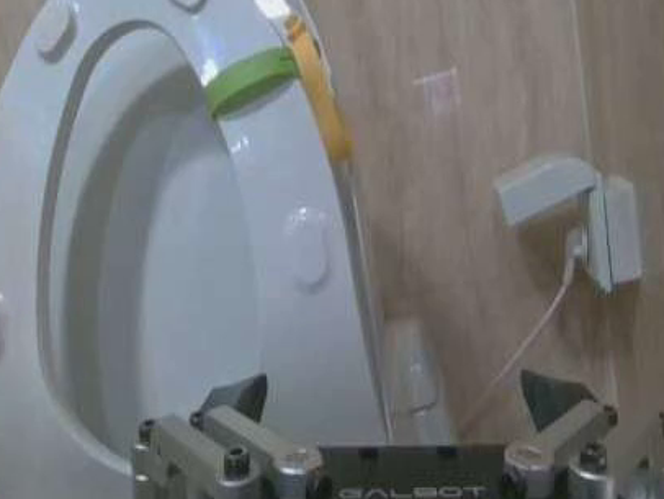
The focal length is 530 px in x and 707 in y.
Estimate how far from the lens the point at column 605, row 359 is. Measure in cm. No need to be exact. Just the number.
76
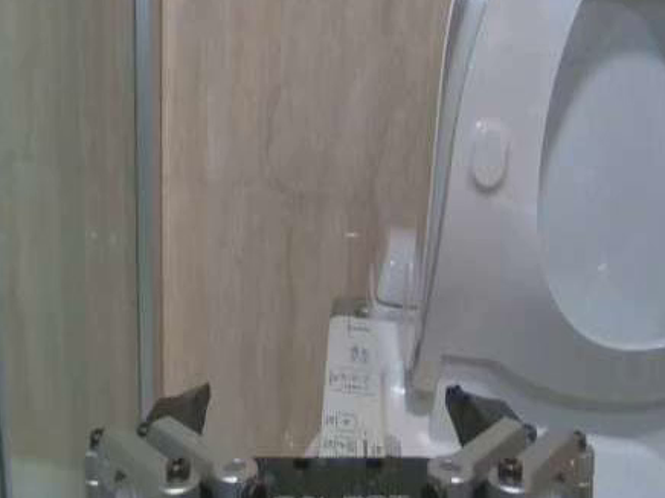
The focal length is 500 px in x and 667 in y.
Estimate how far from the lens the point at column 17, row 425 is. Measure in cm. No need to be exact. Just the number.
56
